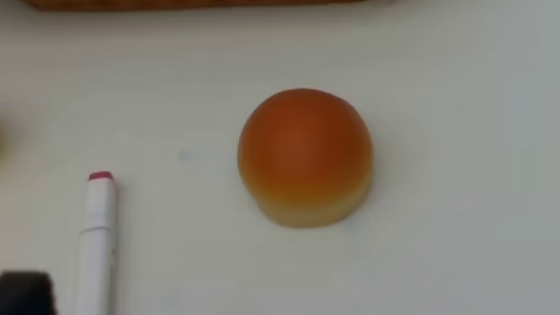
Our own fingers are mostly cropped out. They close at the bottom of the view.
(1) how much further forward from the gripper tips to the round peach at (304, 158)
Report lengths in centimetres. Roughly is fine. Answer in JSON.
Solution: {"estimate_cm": 26}
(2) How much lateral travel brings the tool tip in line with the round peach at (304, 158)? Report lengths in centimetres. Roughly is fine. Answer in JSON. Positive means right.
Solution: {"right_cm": -3}
